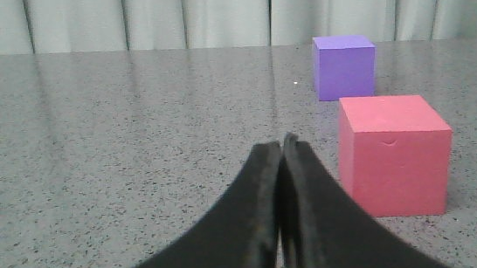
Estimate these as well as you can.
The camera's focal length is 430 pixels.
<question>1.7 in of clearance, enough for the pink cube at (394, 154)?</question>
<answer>no</answer>
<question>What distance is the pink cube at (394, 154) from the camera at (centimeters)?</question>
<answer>I'd estimate 26.2 cm.</answer>
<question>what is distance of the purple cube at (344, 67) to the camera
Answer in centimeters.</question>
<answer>I'd estimate 46.2 cm.</answer>
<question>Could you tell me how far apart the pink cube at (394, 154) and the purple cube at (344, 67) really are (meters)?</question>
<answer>Straight line: 0.207 m.</answer>
